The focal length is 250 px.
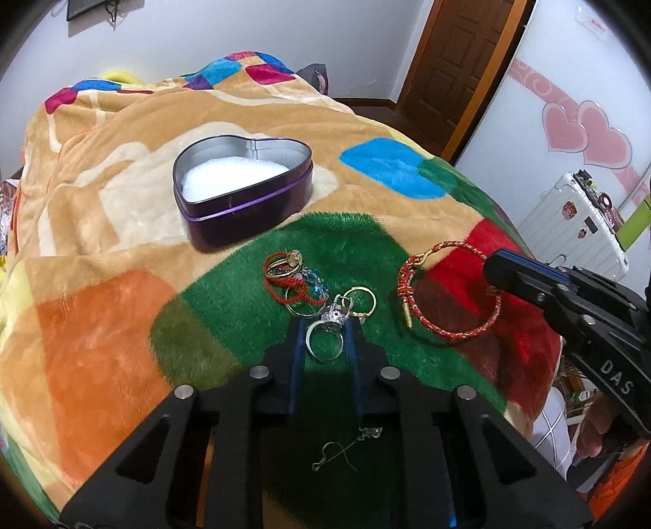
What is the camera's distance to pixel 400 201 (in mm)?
184

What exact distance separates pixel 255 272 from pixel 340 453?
101mm

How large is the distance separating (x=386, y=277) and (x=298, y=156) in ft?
0.343

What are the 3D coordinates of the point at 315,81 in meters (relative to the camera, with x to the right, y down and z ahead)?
(-0.057, -1.005, 1.125)

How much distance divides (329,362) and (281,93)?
1.967 feet

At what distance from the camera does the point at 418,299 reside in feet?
0.448

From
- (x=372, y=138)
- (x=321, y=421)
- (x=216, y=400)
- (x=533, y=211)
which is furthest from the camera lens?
(x=533, y=211)

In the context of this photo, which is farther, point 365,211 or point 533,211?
point 533,211

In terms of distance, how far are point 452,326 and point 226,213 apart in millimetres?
141

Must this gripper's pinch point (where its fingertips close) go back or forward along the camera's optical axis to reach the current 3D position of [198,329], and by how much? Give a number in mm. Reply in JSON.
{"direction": "back", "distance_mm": 22}

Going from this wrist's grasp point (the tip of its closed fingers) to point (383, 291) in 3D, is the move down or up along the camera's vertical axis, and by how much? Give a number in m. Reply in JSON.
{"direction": "up", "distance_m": 0.019}

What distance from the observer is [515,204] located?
847 mm

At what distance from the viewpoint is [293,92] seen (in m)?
0.502

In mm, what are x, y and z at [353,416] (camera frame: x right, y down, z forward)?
(12, 67, 95)

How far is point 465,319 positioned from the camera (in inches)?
5.21

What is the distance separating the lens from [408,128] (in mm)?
1699

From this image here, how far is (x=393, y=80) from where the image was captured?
165.6 cm

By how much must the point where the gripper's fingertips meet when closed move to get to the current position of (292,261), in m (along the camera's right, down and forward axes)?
(-0.019, -0.036, 0.009)

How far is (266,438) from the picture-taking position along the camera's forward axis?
8.3cm

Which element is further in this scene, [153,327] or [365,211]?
[365,211]

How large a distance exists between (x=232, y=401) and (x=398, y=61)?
228.3 cm

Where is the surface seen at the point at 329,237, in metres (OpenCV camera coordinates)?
(0.002, -0.015, 0.151)

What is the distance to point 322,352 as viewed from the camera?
113mm

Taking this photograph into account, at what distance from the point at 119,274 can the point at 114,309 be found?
0.075 ft

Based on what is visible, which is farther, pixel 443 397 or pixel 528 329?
pixel 528 329

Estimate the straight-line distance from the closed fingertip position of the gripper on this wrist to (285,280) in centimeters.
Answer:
3.3

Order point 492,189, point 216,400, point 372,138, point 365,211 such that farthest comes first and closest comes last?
point 492,189
point 372,138
point 365,211
point 216,400
